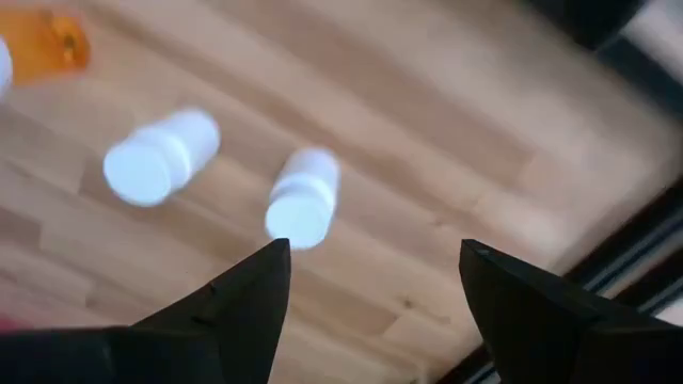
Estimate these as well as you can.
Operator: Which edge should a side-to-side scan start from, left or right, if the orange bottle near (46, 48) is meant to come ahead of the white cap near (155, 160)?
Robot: left
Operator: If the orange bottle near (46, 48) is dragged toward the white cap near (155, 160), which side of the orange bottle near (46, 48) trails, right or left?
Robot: left
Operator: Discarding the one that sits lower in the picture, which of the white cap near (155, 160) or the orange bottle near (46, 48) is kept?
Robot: the orange bottle
